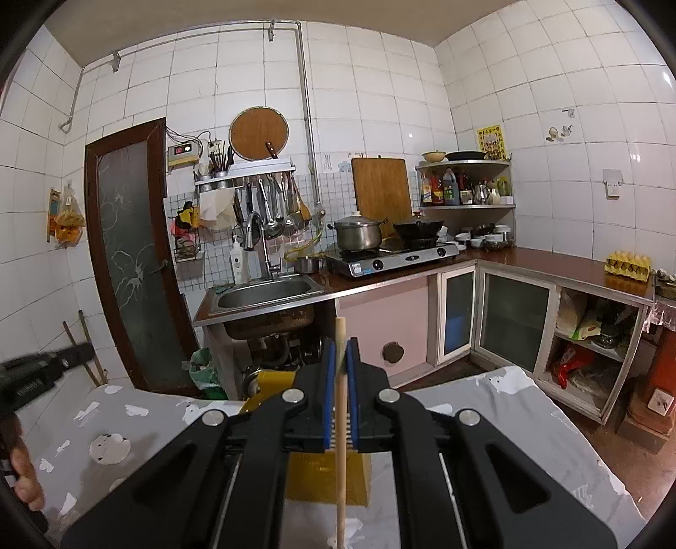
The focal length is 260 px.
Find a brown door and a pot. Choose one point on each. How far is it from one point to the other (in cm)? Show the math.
Brown door: at (127, 237), depth ≈ 119.7 cm
Pot: at (359, 237), depth ≈ 129.7 cm
Difference in the image plane ≈ 140.7 cm
Depth difference = 129.7 − 119.7 = 10.0 cm
Straight-line distance = √(difference in the image plane² + depth difference²) = √(140.7² + 10.0²) = 141.1 cm
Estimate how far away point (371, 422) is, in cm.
7.1
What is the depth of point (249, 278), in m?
1.486
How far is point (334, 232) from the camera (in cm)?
162.3
